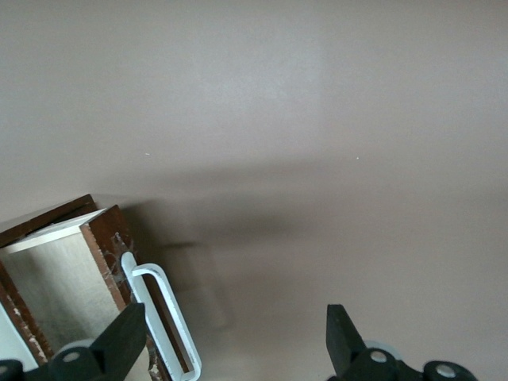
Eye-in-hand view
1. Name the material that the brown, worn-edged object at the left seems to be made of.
Wood or a wood-like board
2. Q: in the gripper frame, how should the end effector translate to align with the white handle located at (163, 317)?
left by 10.6 cm, down by 14.0 cm
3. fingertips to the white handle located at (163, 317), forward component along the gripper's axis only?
20.7 cm
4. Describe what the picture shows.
A partly open, worn brown drawer with a white handle sticks out at the lower left against a plain pale grey surface, with black gripper fingers at the bottom edge.
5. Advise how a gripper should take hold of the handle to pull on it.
Close the fingers around the long bar of the handle, then pull gently and steadily straight away from the panel it is fixed to.
